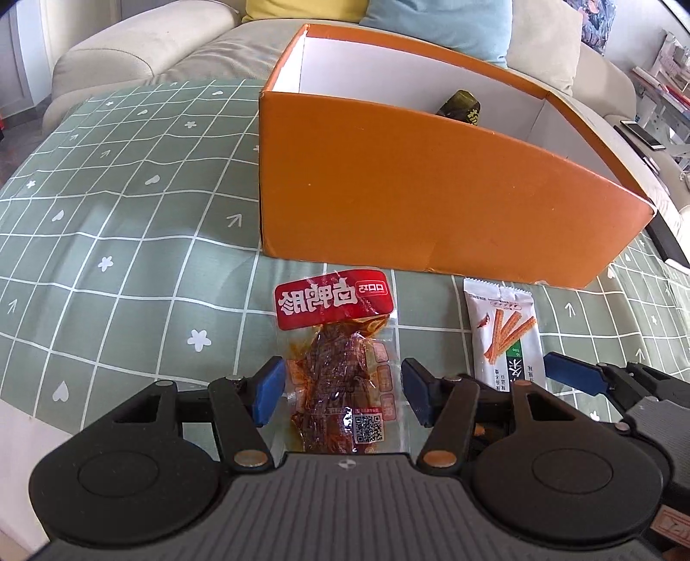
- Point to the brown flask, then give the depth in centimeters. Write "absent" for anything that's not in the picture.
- absent
- Does the pale sofa located at (142,48) appear deeper in the image than pixel (393,324)? (Y/N)
Write "absent" for anything that's not in the picture.
- Y
- Point to a dark wrapped snack. Write "absent" for anything that's not in the picture.
- (460,106)
- Compare the depth of pixel (537,256) and the red-topped meat snack; which is closer to the camera? Write "absent" for anything that's not in the picture.
- the red-topped meat snack
